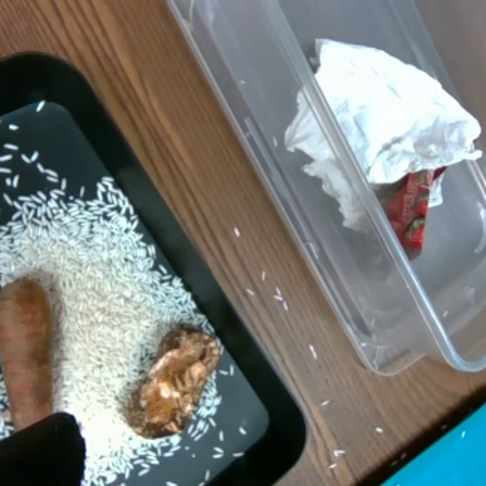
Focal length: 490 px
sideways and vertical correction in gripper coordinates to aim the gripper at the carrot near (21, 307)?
In the end effector's frame, pointing the fingers straight at the carrot near (21, 307) calls for a shift of 149 millimeters to the left and 53 millimeters down.
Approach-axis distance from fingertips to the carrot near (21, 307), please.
The forward offset of the carrot near (21, 307) from the gripper's fingertips along the gripper's pointing direction is 140 millimeters.
